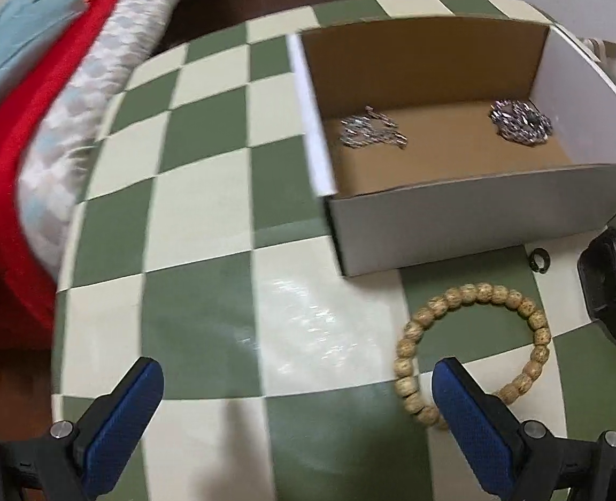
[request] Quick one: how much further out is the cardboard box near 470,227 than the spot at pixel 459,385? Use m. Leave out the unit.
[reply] 0.038
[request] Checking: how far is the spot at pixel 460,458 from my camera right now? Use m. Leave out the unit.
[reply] 0.114
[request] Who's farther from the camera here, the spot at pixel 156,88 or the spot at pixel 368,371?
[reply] spot at pixel 156,88
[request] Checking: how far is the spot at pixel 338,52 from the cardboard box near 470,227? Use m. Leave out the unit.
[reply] 0.121
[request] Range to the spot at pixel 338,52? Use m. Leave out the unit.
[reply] 0.163
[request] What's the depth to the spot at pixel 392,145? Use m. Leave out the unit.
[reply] 0.188
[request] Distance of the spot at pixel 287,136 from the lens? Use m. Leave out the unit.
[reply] 0.209
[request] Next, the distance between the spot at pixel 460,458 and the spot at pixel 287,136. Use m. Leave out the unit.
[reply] 0.210
